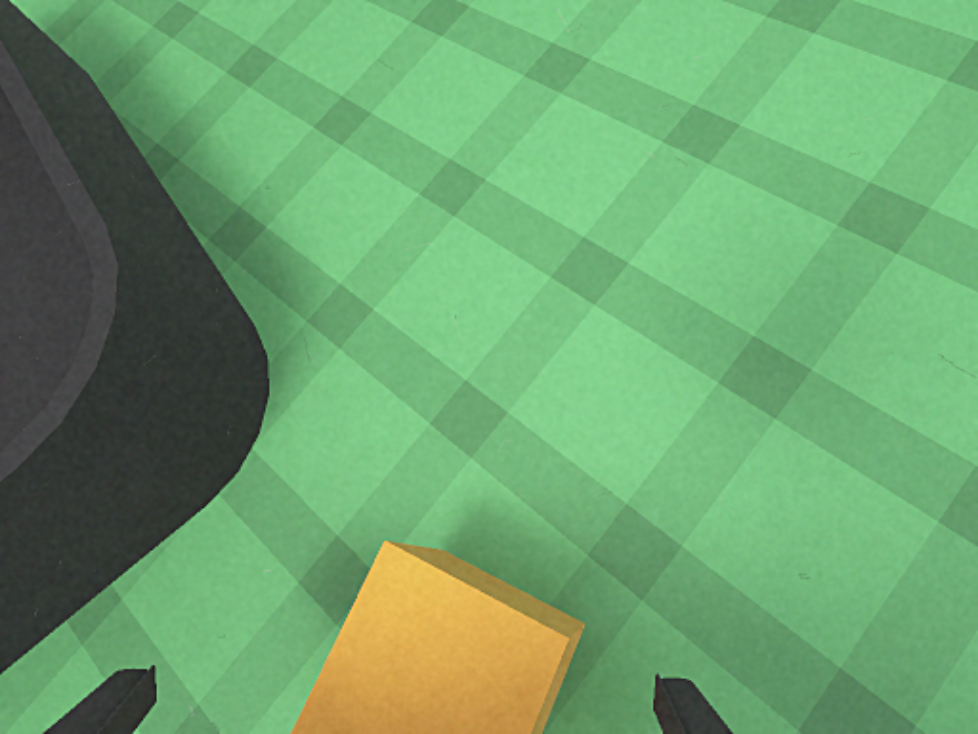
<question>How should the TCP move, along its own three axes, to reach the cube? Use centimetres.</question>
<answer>right by 0.6 cm, up by 0.6 cm and forward by 0.1 cm</answer>
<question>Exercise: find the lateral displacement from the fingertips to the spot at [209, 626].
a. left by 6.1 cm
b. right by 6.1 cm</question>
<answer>a</answer>
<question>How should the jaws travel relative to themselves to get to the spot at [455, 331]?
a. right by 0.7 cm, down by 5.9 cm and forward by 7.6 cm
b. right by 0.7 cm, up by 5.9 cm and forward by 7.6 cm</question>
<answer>b</answer>
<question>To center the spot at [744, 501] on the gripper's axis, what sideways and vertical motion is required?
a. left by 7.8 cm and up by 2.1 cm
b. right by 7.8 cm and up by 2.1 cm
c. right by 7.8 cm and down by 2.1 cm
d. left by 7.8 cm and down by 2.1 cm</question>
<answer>b</answer>
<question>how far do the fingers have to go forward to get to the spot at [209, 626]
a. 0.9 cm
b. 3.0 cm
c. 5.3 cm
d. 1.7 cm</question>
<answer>c</answer>
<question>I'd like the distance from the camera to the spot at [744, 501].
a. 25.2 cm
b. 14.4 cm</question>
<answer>b</answer>
